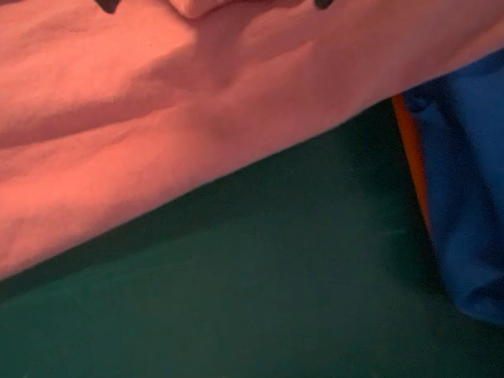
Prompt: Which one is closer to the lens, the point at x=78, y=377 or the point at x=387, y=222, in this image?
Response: the point at x=78, y=377

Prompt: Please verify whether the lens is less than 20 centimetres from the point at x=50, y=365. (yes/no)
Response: yes

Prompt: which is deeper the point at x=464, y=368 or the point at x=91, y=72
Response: the point at x=464, y=368

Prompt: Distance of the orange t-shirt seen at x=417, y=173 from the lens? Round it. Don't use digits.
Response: fourteen centimetres

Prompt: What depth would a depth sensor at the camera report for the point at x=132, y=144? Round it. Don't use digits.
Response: twelve centimetres

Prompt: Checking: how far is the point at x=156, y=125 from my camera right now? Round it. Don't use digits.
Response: twelve centimetres

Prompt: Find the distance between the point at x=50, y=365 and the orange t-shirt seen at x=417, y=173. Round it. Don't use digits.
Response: eighteen centimetres

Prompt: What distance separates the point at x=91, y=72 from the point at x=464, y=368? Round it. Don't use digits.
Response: twenty-two centimetres

